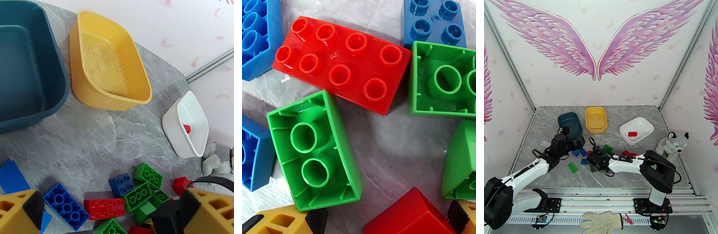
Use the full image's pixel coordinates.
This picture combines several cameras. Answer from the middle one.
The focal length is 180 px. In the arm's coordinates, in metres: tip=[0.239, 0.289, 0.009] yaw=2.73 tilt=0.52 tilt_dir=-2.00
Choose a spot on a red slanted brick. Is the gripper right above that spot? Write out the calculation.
Red slanted brick: at (410, 228)
Where the gripper would land: (389, 211)
Gap right in the image ≈ 0.008 m
Gap up in the image ≈ 0.005 m, ignoring height (the point only appears below the landing spot because of the viewpoint)
Image right, in the arm's axes = (cos(yaw), sin(yaw)) = (cos(2.73), sin(2.73)) = (-0.916, 0.400)
Image up, in the arm's axes = (-sin(yaw), cos(yaw)) = (-0.400, -0.916)
Move = gap right × image right + gap up × image up = 0.008 × (-0.916, 0.400) + 0.005 × (-0.400, -0.916) = (-0.009, -0.001) m
Target = tip + move = (0.239, 0.289) + (-0.009, -0.001) = (0.230, 0.288) m
Distance to move = √((-0.009)² + (-0.001)²) = 0.009 m
Lined up (within 0.02 m)? 0.009 < 0.02, so yes
